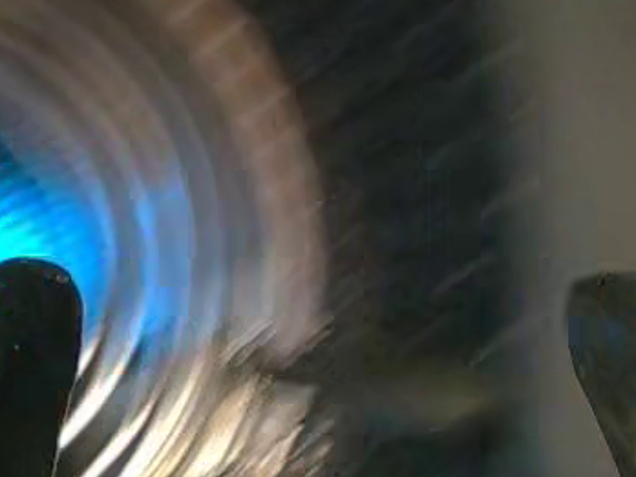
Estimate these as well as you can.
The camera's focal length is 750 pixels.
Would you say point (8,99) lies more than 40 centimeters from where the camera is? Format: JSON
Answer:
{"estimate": true}
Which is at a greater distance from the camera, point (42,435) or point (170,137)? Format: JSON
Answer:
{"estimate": "point (170,137)"}
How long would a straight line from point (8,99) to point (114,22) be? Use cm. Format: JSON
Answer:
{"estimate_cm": 10.7}
